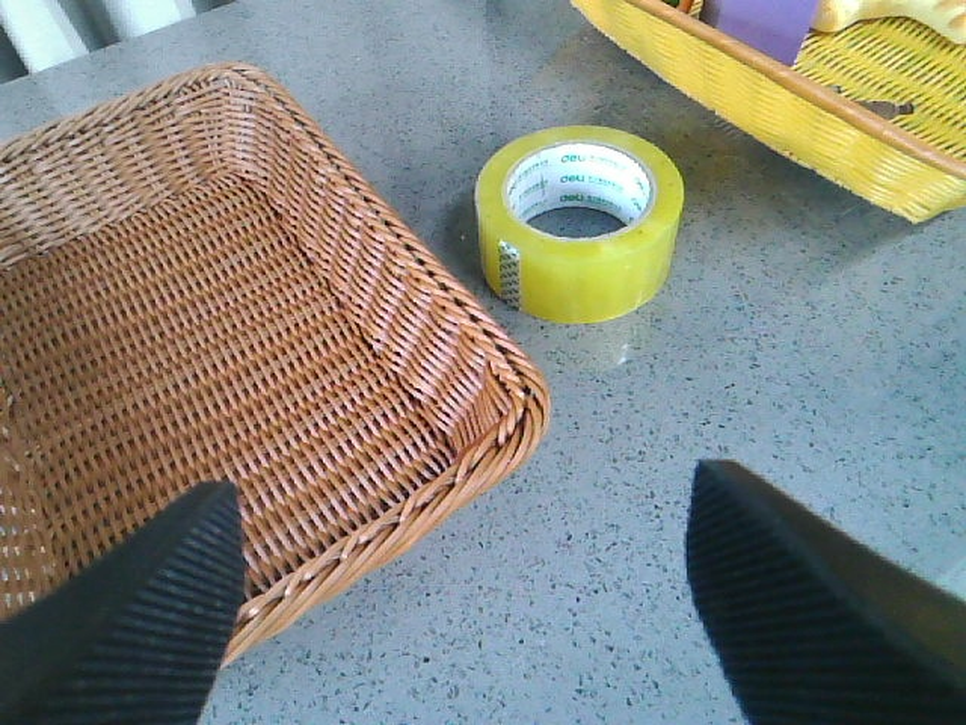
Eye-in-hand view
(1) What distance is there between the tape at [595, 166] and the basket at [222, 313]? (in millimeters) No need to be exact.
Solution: 226 mm
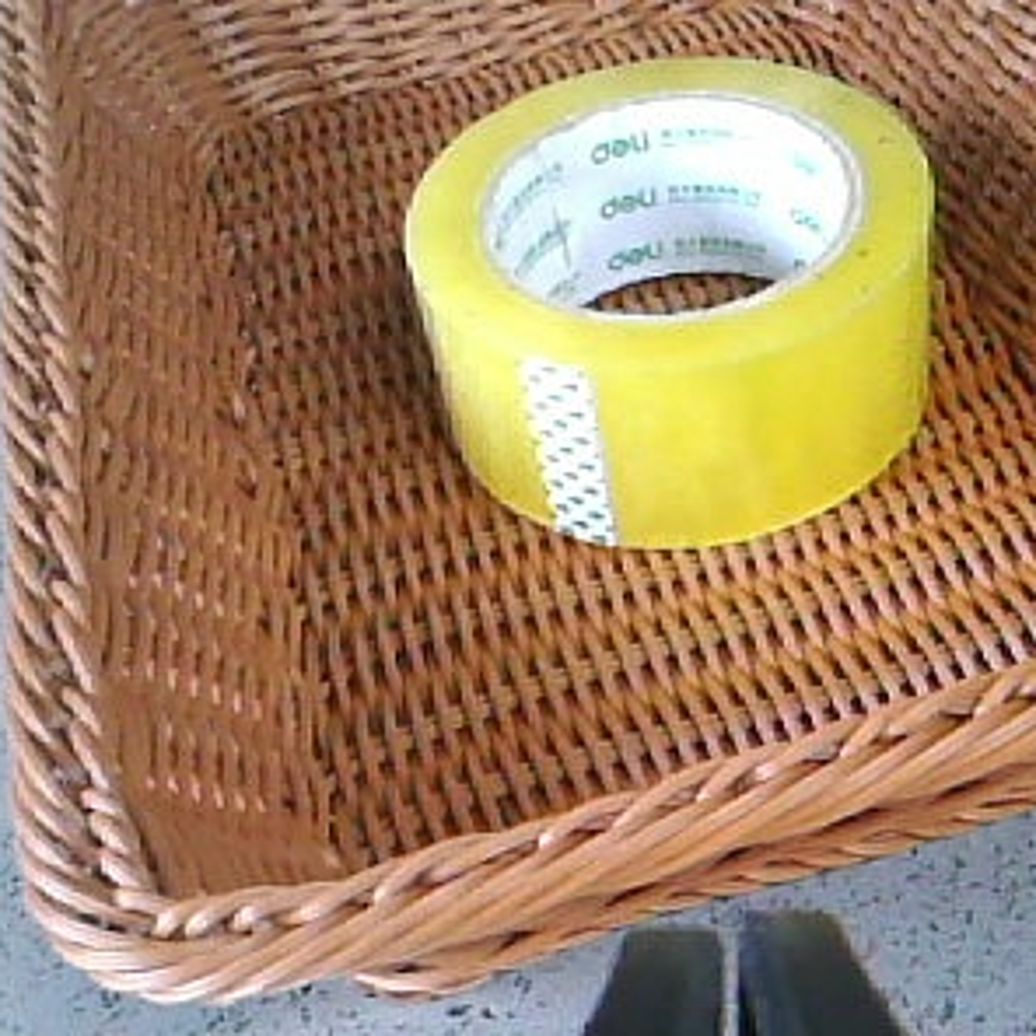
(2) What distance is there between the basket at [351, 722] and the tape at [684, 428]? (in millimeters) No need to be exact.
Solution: 85 mm
